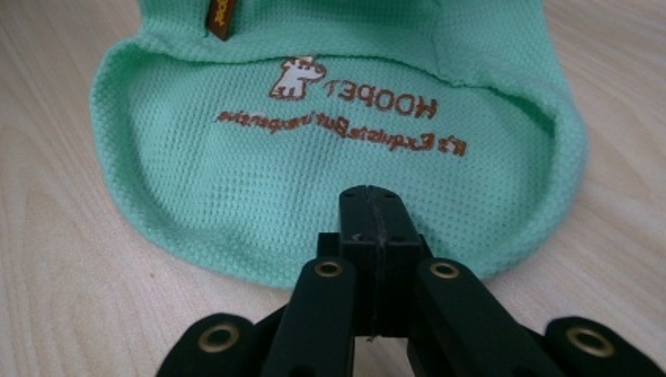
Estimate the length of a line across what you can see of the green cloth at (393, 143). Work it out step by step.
Physical size: about 17.7 cm
Endpoints: (96, 143), (585, 143)
Size in the image = 585 - 96 = 489 px
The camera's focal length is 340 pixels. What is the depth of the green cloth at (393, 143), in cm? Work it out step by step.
Depth = focal length * physical size / size in the image = 340 * 17.7 / 489 = 12.3 cm
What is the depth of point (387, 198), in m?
0.092
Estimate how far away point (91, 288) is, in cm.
11.6
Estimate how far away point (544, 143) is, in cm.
10.1
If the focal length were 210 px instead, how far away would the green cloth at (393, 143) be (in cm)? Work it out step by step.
Depth = focal length * physical size / size in the image = 210 * 17.7 / 489 = 7.6 cm
